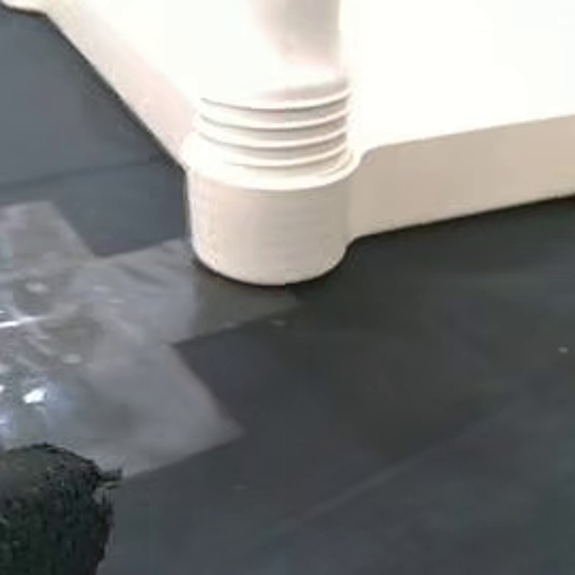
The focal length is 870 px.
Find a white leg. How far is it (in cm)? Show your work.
Pixel: (269, 150)
Endpoints: (203, 88), (348, 88)
Apparent size = 348 − 203 = 145 px
True size ≈ 4.3 cm
Depth = focal length × true size ÷ apparent size = 870 × 4.3 ÷ 145 = 25.8 cm
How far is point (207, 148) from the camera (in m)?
0.266
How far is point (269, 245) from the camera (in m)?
0.272
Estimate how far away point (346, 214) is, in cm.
28.3
